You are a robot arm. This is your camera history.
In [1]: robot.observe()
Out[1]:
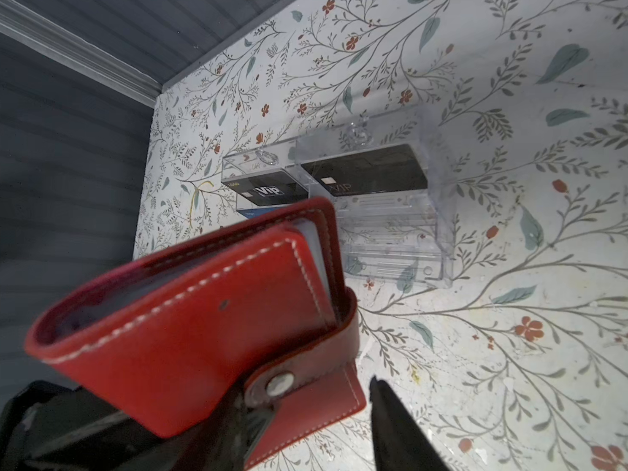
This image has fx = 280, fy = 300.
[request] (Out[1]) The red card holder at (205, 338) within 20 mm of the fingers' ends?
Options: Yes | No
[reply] No
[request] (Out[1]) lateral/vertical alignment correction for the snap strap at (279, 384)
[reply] Left 9 mm, up 5 mm.
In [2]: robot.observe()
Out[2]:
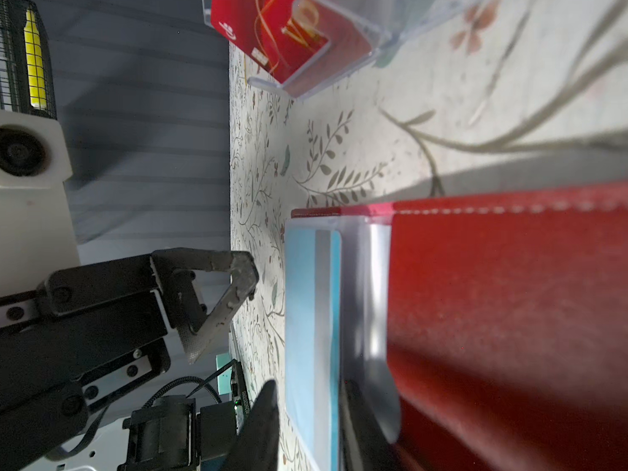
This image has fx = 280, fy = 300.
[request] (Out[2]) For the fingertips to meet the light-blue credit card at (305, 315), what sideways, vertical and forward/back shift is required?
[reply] Left 1 mm, up 5 mm, forward 31 mm.
